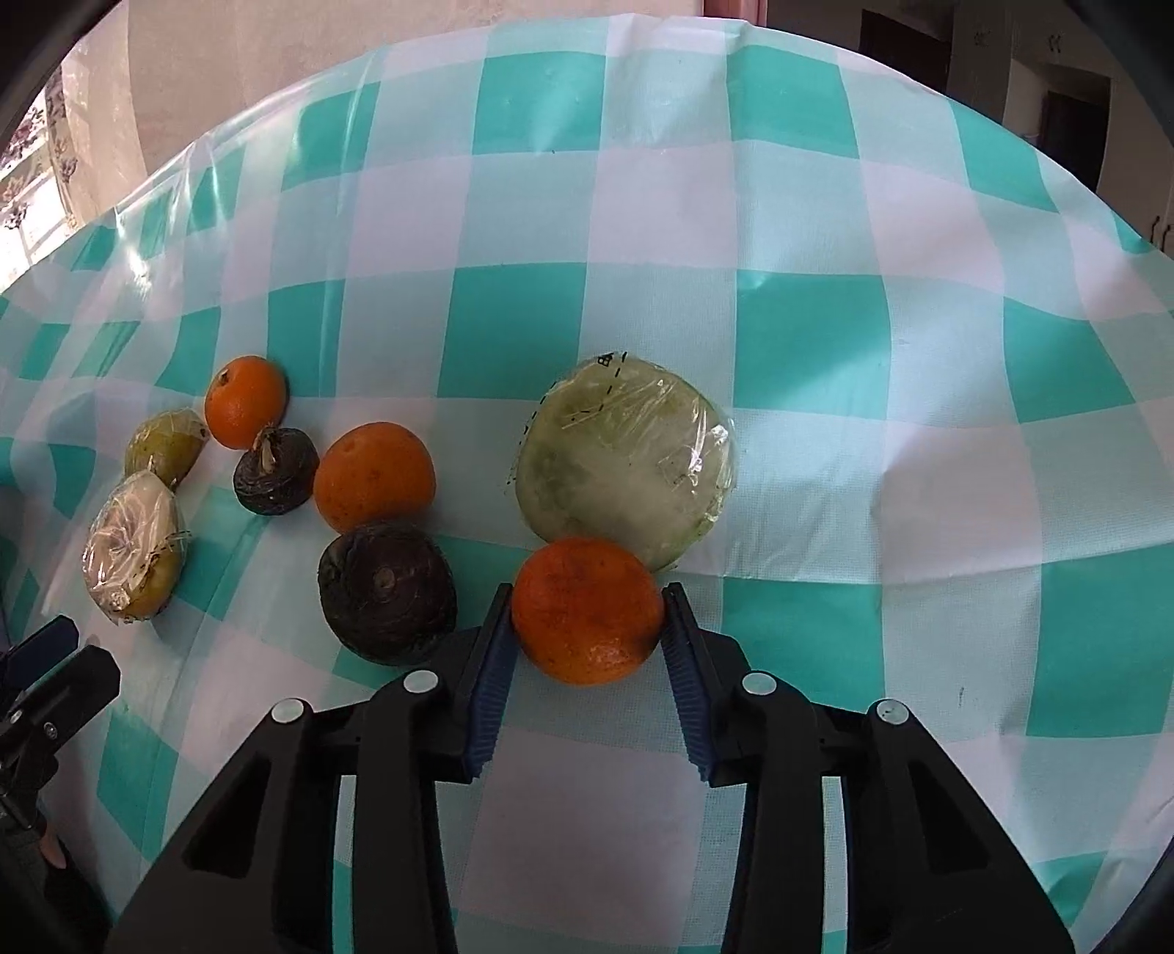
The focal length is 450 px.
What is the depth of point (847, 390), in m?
0.134
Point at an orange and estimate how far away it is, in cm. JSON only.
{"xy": [585, 604], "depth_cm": 9.9}
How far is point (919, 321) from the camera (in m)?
0.122
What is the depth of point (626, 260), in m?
0.157
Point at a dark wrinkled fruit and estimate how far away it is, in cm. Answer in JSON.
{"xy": [385, 581], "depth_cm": 11.1}
